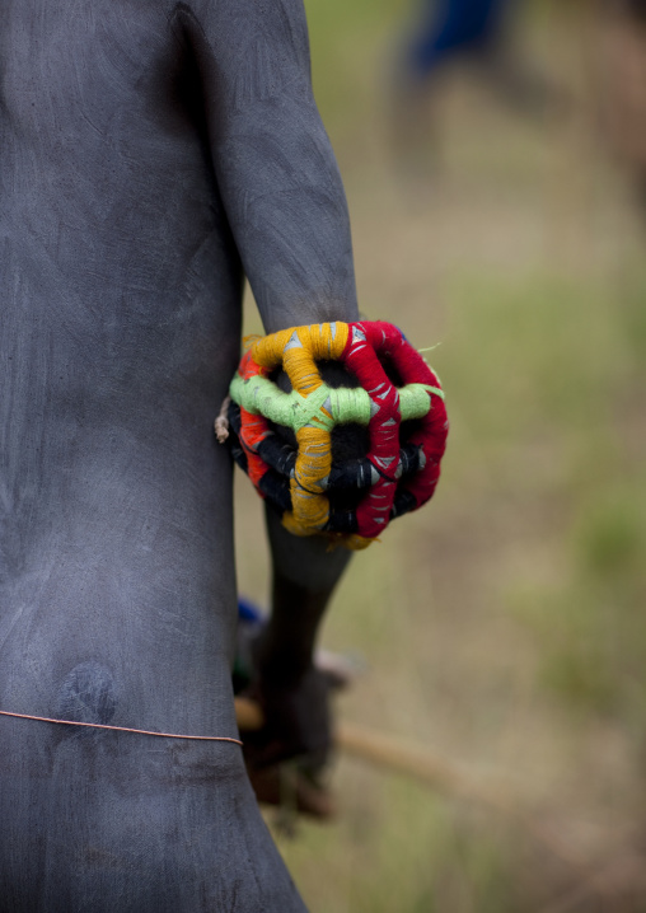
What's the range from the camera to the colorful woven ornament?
About 0.904 m.
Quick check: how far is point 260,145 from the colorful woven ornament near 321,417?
About 0.191 m.
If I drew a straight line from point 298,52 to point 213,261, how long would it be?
About 0.153 m.
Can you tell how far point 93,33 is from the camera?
About 0.934 m.
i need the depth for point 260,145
About 0.939 m.
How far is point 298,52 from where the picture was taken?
About 0.944 m.
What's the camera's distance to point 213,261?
About 0.984 m.
